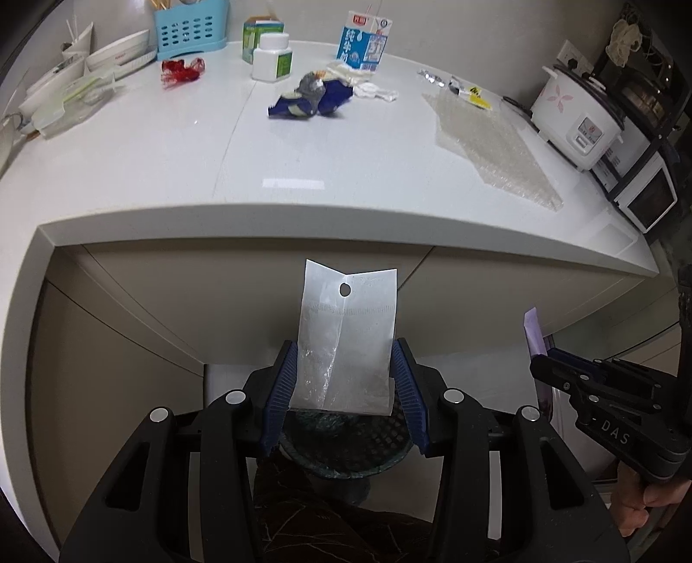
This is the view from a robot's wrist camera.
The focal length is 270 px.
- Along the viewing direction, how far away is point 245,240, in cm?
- Close to 22.8 cm.
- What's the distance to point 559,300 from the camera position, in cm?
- That's 50.5 cm.
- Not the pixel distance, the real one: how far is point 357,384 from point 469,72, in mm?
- They're about 778 mm apart.
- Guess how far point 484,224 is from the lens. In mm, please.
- Estimated at 207 mm.
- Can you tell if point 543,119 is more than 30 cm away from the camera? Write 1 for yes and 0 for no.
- 1
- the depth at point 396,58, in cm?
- 44.9 cm.
